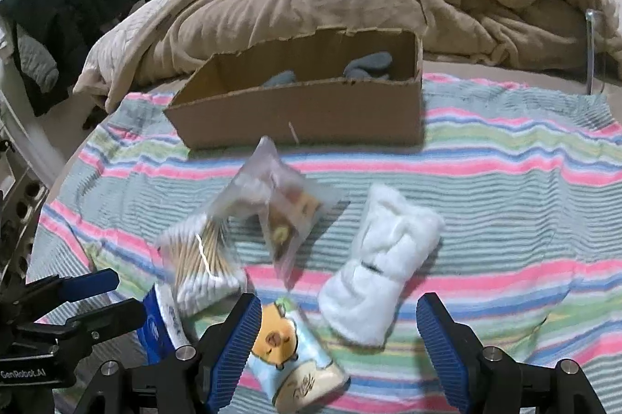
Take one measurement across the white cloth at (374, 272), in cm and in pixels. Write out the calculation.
Physical size ≈ 8.7 cm
Opposite edges: (343, 336), (410, 203)
Apparent size = sqrt((410 - 343)^2 + (336 - 203)^2) = 149 px
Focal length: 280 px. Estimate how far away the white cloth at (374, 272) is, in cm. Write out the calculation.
Distance from the camera = focal length * physical size / apparent size = 280 * 8.7 / 149 = 16.3 cm
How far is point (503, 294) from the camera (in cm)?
14.9
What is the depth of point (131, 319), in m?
0.128
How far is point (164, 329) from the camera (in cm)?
15.5
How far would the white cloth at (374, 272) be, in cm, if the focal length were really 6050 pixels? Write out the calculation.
Distance from the camera = focal length * physical size / apparent size = 6050 * 8.7 / 149 = 353.3 cm
